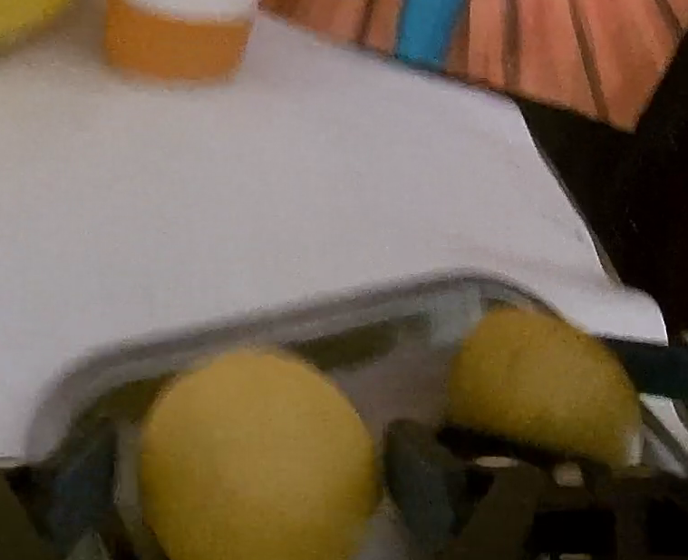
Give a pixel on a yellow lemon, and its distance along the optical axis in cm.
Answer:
(256, 479), 12.5 cm

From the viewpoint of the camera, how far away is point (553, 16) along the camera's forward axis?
70.0 cm

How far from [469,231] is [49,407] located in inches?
8.51

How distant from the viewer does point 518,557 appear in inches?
2.92

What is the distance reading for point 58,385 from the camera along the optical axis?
16.8 centimetres

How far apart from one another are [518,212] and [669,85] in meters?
0.578

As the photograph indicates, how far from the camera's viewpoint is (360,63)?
0.430 metres

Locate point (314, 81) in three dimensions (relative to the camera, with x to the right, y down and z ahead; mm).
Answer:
(-15, -117, 386)

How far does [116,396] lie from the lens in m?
0.173

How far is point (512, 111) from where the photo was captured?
460 mm

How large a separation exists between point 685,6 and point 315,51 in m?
0.555

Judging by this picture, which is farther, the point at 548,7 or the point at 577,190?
the point at 577,190

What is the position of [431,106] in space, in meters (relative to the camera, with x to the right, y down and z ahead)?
(0.057, -0.109, 0.415)

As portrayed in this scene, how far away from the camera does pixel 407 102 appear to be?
40.7cm

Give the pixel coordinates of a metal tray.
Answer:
(241, 334)

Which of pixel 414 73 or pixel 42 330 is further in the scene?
pixel 414 73

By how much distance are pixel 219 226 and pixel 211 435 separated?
14.6 centimetres

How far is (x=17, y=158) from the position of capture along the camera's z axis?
249 mm

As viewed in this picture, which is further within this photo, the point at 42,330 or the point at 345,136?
the point at 345,136
